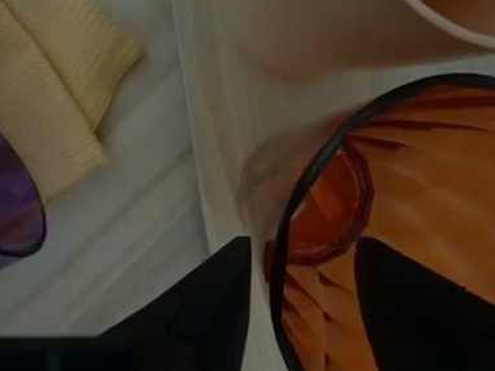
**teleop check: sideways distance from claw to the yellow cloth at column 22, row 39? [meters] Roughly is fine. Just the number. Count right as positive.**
-0.13

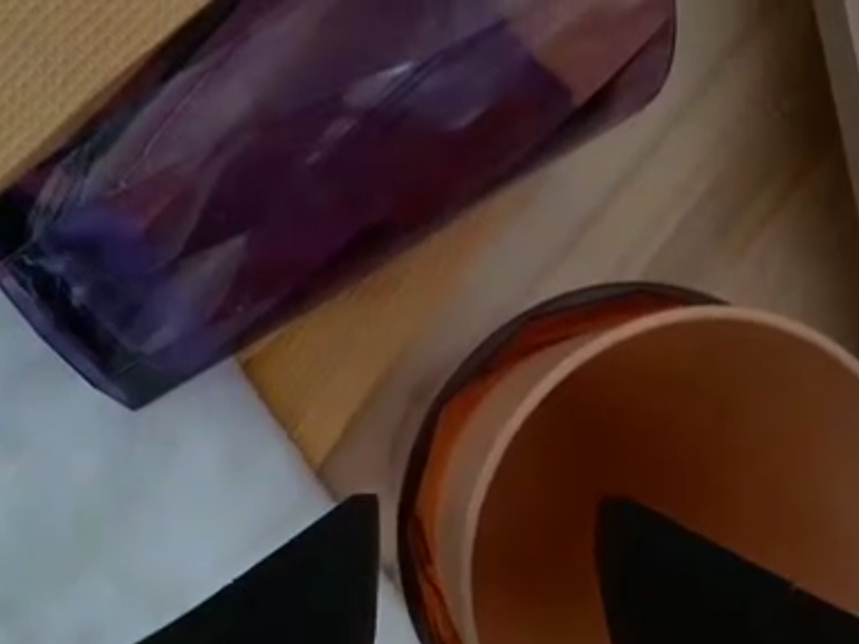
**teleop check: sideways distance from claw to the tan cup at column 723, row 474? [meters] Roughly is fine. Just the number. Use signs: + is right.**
0.05

